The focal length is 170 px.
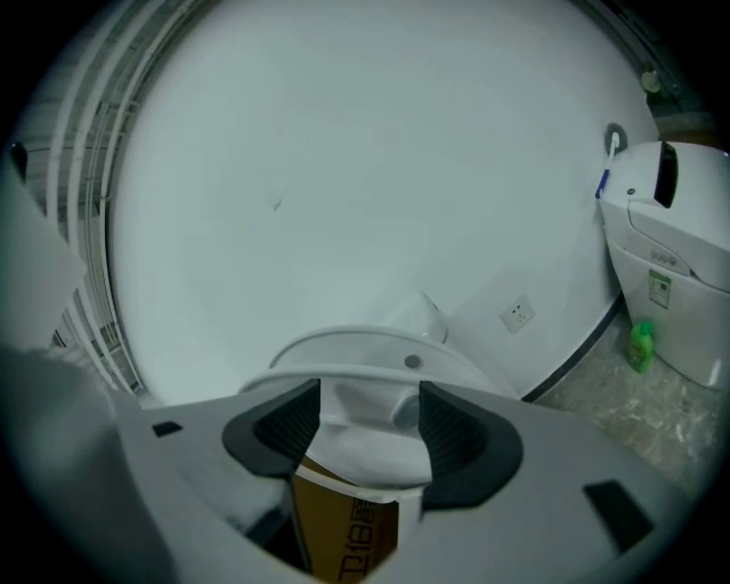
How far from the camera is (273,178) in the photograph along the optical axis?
316 mm

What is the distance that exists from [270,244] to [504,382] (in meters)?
0.754

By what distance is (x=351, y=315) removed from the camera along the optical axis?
0.400m

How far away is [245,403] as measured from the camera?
2.47 inches

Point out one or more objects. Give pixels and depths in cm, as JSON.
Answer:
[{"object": "seat", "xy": [365, 355], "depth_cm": 15.9}]

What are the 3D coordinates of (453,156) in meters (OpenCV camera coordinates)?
(0.168, -0.271, 0.264)

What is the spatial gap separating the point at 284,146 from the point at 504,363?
2.586ft

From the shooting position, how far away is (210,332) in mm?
492

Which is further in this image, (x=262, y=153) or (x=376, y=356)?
(x=262, y=153)

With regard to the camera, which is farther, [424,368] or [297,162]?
[297,162]

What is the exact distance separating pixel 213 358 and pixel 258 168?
2.315ft

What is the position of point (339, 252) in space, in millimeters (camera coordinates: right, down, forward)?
(-59, -88, 355)

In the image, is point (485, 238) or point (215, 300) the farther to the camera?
point (215, 300)

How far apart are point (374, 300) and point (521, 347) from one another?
0.440 meters

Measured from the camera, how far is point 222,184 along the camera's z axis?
0.325 m

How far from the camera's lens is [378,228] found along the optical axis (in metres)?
0.332

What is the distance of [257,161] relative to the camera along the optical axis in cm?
30.3

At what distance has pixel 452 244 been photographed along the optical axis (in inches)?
12.88
